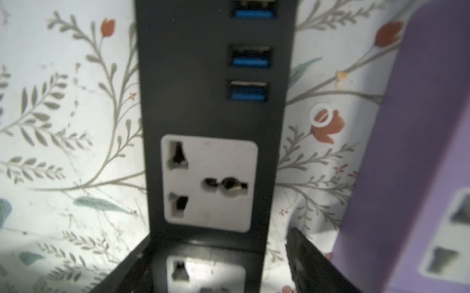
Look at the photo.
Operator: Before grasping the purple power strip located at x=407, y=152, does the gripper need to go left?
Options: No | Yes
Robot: No
